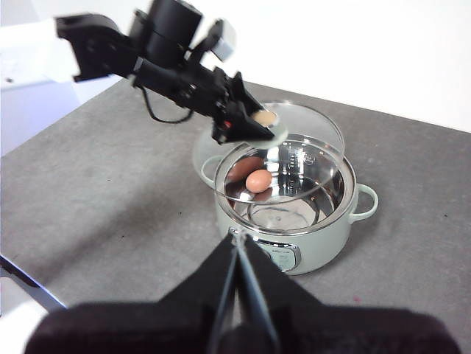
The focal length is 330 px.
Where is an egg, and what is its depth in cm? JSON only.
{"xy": [257, 181], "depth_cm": 63.1}
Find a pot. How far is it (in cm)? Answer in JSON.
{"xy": [324, 236], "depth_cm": 50.0}
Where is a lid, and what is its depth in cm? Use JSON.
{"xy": [302, 158], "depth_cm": 62.0}
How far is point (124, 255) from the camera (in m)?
0.636
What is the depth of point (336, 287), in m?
0.555
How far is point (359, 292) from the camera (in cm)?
54.6
